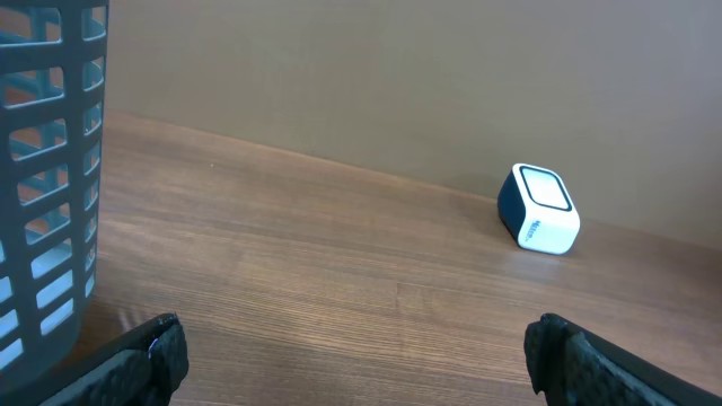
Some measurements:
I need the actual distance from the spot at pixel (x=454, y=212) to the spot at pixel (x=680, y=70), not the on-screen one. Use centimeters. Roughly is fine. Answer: I get 41 cm.
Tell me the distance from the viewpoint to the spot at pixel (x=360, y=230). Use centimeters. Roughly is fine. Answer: Its depth is about 46 cm.
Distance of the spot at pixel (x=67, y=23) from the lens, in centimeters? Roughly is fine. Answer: About 15 cm from the camera.
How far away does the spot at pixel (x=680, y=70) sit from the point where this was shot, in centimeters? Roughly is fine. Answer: The depth is 56 cm.
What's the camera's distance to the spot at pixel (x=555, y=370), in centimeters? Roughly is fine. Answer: Roughly 9 cm.
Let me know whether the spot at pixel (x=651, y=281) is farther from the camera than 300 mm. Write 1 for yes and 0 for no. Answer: 1
